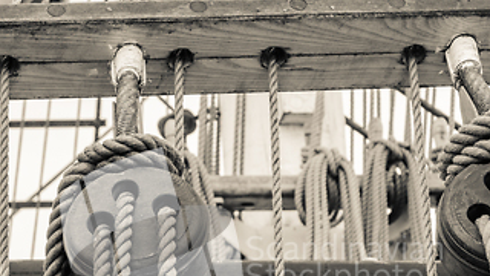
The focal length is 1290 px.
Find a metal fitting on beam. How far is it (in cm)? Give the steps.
Position in the image: (463, 57)
Edges: (455, 86), (467, 36)
Size in the image = √((467 − 455)² + (86 − 36)²) = 51 px
True size ≈ 7.6 cm
Depth = focal length × true size / size in the image = 1290 × 7.6 / 51 = 192.2 cm
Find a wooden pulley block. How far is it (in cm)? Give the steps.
Position in the image: (143, 227)
Edges: (63, 190), (207, 266)
Size in the image = √((207 − 63)² + (266 − 190)²) = 163 px
True size ≈ 21.6 cm
Depth = focal length × true size / size in the image = 1290 × 21.6 / 163 = 170.9 cm
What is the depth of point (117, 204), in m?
1.69
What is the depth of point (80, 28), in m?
1.88
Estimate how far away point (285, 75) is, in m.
1.97
